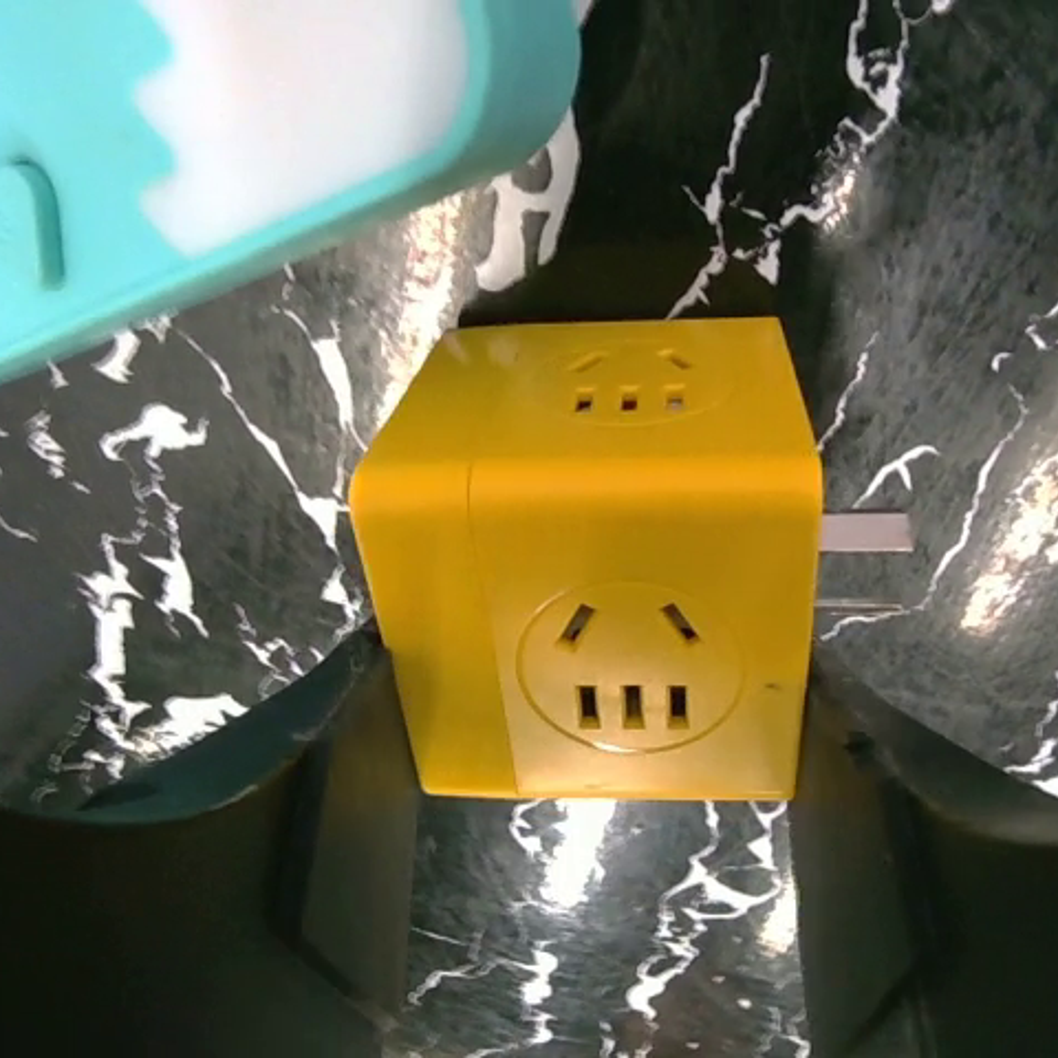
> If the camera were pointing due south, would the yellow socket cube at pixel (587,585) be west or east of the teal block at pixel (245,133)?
West
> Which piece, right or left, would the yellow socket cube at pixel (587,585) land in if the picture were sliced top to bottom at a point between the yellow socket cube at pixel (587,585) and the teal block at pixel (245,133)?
Right
